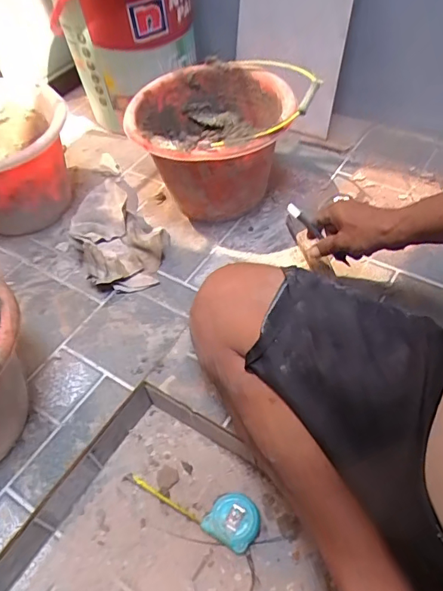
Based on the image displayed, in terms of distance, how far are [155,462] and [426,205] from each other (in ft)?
1.712

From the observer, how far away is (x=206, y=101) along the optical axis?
991mm

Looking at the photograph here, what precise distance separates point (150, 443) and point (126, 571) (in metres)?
0.171

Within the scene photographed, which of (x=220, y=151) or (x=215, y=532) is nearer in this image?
(x=215, y=532)

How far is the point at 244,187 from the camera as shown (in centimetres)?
86.2

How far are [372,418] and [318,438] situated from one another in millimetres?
58

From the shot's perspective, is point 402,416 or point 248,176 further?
point 248,176

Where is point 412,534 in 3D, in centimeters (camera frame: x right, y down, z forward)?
(17.8, 22.3, 44.2)

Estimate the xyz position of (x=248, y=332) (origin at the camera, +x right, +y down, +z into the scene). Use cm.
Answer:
(3.1, 4.3, 54.6)

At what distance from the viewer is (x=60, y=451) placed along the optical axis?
2.151 feet

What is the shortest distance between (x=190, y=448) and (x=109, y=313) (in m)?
0.258

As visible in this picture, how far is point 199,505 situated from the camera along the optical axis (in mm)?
669

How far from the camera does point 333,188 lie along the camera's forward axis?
0.980 meters

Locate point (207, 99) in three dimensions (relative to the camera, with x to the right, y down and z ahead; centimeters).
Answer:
(-2.9, -41.0, 99.0)

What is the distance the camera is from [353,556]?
465 mm

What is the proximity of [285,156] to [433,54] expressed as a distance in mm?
365

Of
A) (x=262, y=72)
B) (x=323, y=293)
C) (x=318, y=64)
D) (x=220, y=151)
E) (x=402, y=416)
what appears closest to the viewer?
(x=402, y=416)

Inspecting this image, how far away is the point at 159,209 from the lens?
38.03 inches

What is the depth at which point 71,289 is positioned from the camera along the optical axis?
83.2 centimetres

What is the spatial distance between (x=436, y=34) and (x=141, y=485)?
1.024 meters

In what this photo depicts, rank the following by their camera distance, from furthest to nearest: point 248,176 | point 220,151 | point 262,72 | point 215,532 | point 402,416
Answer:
point 262,72
point 248,176
point 220,151
point 215,532
point 402,416

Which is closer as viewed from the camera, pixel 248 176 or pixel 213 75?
pixel 248 176

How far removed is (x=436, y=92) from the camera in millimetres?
1028
